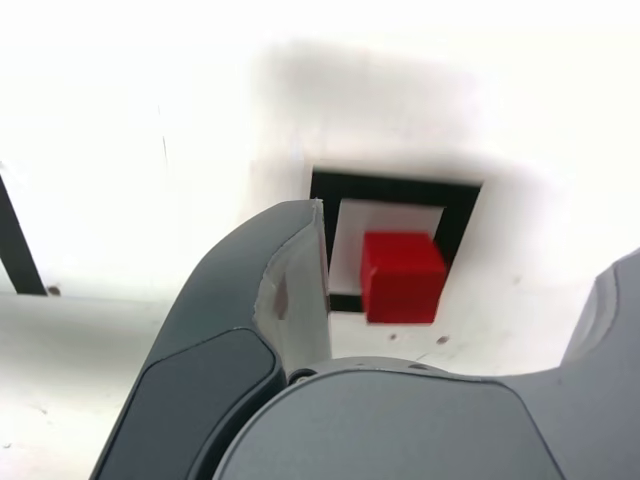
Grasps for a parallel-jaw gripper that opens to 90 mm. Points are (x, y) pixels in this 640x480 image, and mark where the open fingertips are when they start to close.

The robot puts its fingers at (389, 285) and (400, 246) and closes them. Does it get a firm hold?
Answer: No

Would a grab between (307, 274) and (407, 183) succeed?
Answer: No

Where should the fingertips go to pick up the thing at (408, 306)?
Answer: [[356, 307], [456, 227]]

